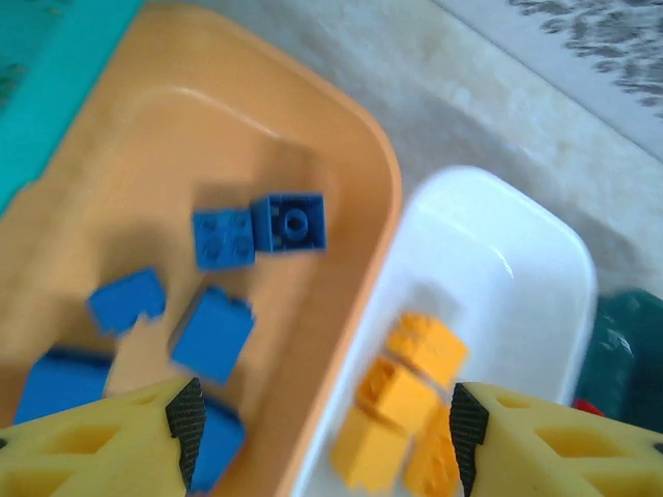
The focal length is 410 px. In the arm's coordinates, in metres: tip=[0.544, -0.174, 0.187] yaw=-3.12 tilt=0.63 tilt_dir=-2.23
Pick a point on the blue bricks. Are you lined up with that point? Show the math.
Blue bricks: at (211, 330)
Going straight down, the gripper lands at: (224, 321)
Error right in the image ≈ -0.006 m
Error up in the image ≈ -0.005 m
Image right, in the arm's axes = (cos(yaw), sin(yaw)) = (cos(-3.12), sin(-3.12)) = (-1.000, -0.022)
Image up, in the arm's axes = (-sin(yaw), cos(yaw)) = (0.022, -1.000)
Move = error right * image right + error up * image up = -0.006 * (-1.000, -0.022) + (-0.005) * (0.022, -1.000) = (0.006, 0.005) m
Goal = tip + move = (0.544, -0.174) + (0.006, 0.005) = (0.550, -0.169) m
Length of the move = sqrt(0.006^2 + 0.005^2) = 0.008 m
Lined up (within 0.02 m)? 0.008 < 0.02, so yes
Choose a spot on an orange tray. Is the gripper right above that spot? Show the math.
Orange tray: at (383, 176)
Going straight down, the gripper lands at: (224, 321)
Error right in the image ≈ 0.079 m
Error up in the image ≈ 0.077 m
Image right, in the arm's axes = (cos(yaw), sin(yaw)) = (cos(-3.12), sin(-3.12)) = (-1.000, -0.022)
Image up, in the arm's axes = (-sin(yaw), cos(yaw)) = (0.022, -1.000)
Move = error right * image right + error up * image up = 0.079 * (-1.000, -0.022) + 0.077 * (0.022, -1.000) = (-0.077, -0.079) m
Goal = tip + move = (0.544, -0.174) + (-0.077, -0.079) = (0.467, -0.253) m
Length of the move = sqrt((-0.077)^2 + (-0.079)^2) = 0.110 m
Lined up (within 0.02 m)? 0.110 >= 0.02, so no
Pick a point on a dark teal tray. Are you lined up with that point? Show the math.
Dark teal tray: at (627, 342)
Going straight down, the gripper lands at: (224, 321)
Error right in the image ≈ 0.366 m
Error up in the image ≈ -0.043 m
Image right, in the arm's axes = (cos(yaw), sin(yaw)) = (cos(-3.12), sin(-3.12)) = (-1.000, -0.022)
Image up, in the arm's axes = (-sin(yaw), cos(yaw)) = (0.022, -1.000)
Move = error right * image right + error up * image up = 0.366 * (-1.000, -0.022) + (-0.043) * (0.022, -1.000) = (-0.367, 0.035) m
Goal = tip + move = (0.544, -0.174) + (-0.367, 0.035) = (0.177, -0.139) m
Length of the move = sqrt((-0.367)^2 + 0.035^2) = 0.369 m
Lined up (within 0.02 m)? 0.369 >= 0.02, so no
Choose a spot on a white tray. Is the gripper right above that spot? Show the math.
White tray: at (559, 237)
Going straight down, the gripper lands at: (224, 321)
Error right in the image ≈ 0.224 m
Error up in the image ≈ 0.048 m
Image right, in the arm's axes = (cos(yaw), sin(yaw)) = (cos(-3.12), sin(-3.12)) = (-1.000, -0.022)
Image up, in the arm's axes = (-sin(yaw), cos(yaw)) = (0.022, -1.000)
Move = error right * image right + error up * image up = 0.224 * (-1.000, -0.022) + 0.048 * (0.022, -1.000) = (-0.223, -0.053) m
Goal = tip + move = (0.544, -0.174) + (-0.223, -0.053) = (0.321, -0.227) m
Length of the move = sqrt((-0.223)^2 + (-0.053)^2) = 0.229 m
Lined up (within 0.02 m)? 0.229 >= 0.02, so no
